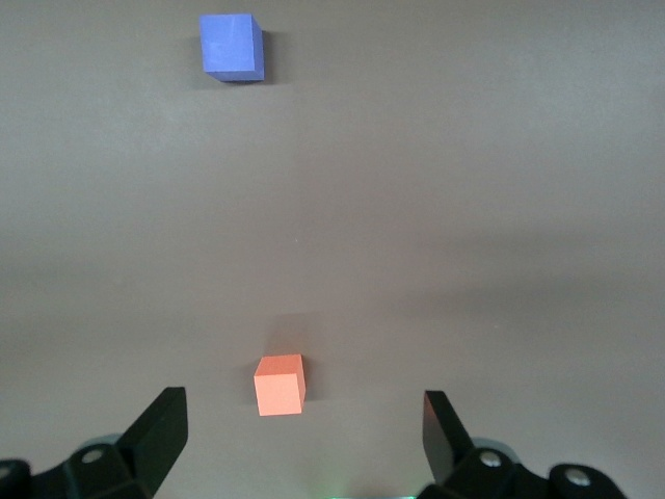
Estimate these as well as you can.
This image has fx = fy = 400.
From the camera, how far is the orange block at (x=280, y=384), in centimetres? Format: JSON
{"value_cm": 56.3}
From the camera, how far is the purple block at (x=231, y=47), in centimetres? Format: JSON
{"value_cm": 45.9}
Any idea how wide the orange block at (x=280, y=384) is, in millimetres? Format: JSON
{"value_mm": 72}
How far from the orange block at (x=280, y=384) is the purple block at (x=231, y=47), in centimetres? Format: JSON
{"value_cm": 43.5}
